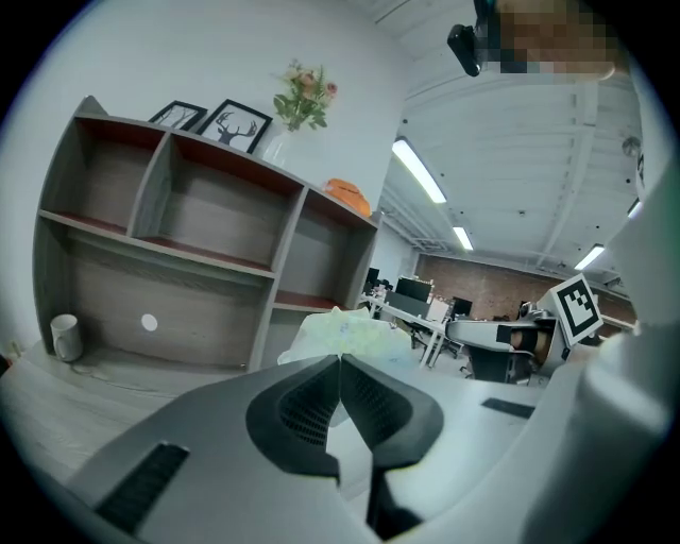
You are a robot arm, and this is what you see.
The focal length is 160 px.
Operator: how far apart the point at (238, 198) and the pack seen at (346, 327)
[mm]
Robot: approximately 435 mm
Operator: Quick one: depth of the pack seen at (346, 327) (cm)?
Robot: approximately 11.9 cm
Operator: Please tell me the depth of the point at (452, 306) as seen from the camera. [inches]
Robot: approximately 87.9 in
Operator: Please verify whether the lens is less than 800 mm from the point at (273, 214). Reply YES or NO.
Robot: YES
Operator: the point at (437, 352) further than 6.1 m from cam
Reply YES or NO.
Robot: NO
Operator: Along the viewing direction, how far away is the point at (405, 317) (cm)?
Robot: approximately 246.1 cm
